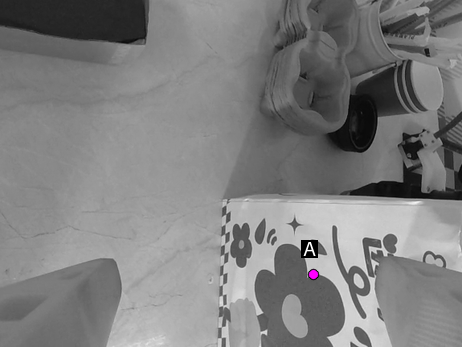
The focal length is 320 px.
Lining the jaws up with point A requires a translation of 54 millimetres to the right and 121 millimetres down.
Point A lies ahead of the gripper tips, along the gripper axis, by 113 millimetres.
